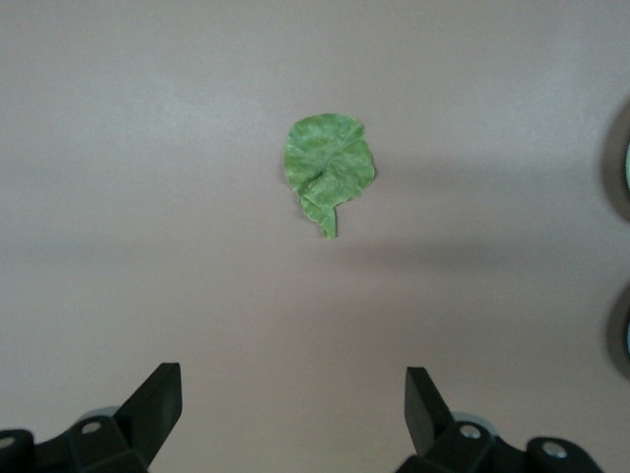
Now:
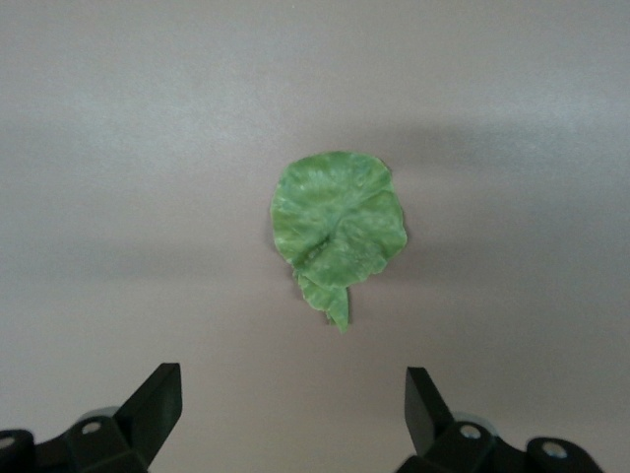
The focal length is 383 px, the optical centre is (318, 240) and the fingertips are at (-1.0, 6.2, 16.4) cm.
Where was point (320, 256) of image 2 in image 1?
[316, 184]
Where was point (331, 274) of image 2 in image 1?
[323, 196]
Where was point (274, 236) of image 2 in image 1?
[285, 171]
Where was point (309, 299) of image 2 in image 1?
[308, 214]
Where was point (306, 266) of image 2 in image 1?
[306, 192]
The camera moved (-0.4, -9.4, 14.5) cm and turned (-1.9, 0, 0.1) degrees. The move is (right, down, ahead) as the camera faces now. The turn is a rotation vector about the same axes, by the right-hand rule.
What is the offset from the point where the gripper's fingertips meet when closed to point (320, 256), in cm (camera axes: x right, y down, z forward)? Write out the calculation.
Match in image 1: (316, 184)
Lens distortion: small
Corrected for the turn = (316, 184) rotated by (1.9, 0, -0.1) degrees = (316, 171)
Shift in y = 171 − 256 = -85 px
Pixels from centre = 171 − 240 = -69 px
Depth = (focal length × move down − pixels from centre × move ahead) ÷ shift = (383 × (-9.4) − (-69) × 14.5) ÷ (-85) = (-3600.2 − (-1000.5)) ÷ (-85) = -2599.7 ÷ (-85) = 30.6 cm
Right of the camera = (x − centre x) × depth ÷ focal length = (320 − 318) × 30.6 ÷ 383 = 0.2 cm
Down from the camera = (y − centre y) × depth ÷ focal length = (256 − 240) × 30.6 ÷ 383 = 1.3 cm
Offset = (right, down, depth) − fingertips = (0.2, 1.3, 30.6) − (-1.0, 6.2, 16.4) = (1.2, -4.9, 14.2) cm
Would the fingertips close on that exact spot? no
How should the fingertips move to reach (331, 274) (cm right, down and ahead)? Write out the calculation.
Match in image 1: (323, 196)
Lens distortion: small
Corrected for the turn = (323, 196) rotated by (1.9, 0, -0.1) degrees = (323, 183)
Shift in y = 183 − 274 = -91 px
Pixels from centre = 183 − 240 = -57 px
Depth = (focal length × move down − pixels from centre × move ahead) ÷ shift = (383 × (-9.4) − (-57) × 14.5) ÷ (-91) = (-3600.2 − (-826.5)) ÷ (-91) = -2773.7 ÷ (-91) = 30.5 cm
Right of the camera = (x − centre x) × depth ÷ focal length = (331 − 318) × 30.5 ÷ 383 = 1.0 cm
Down from the camera = (y − centre y) × depth ÷ focal length = (274 − 240) × 30.5 ÷ 383 = 2.7 cm
Offset = (right, down, depth) − fingertips = (1.0, 2.7, 30.5) − (-1.0, 6.2, 16.4) = (2.0, -3.5, 14.1) cm
Would the fingertips close on that exact spot? no
